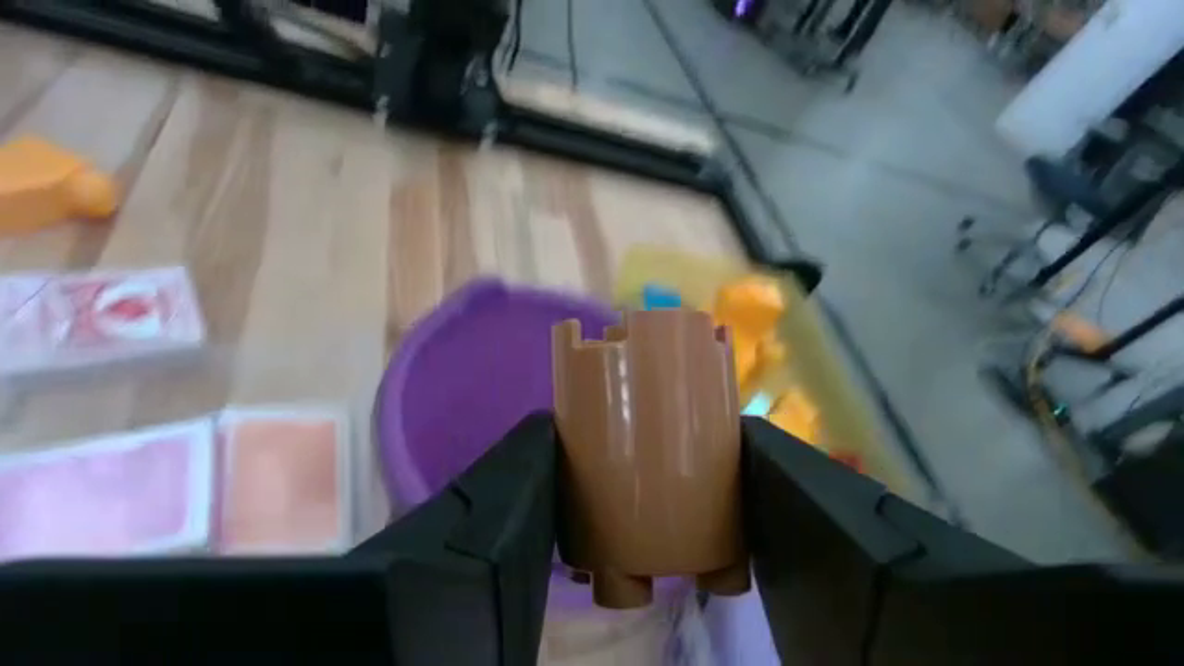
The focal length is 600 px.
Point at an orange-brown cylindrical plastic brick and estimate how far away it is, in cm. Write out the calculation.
Position in the image: (648, 409)
Endpoints: (638, 313), (655, 575)
Span in the image = √((655 − 638)² + (575 − 313)²) = 263 px
True span ≈ 3.8 cm
Depth = focal length × true span / span in the image = 600 × 3.8 / 263 = 8.7 cm
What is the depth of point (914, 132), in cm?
464.2
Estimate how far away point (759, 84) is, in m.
4.111
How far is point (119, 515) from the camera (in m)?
0.268
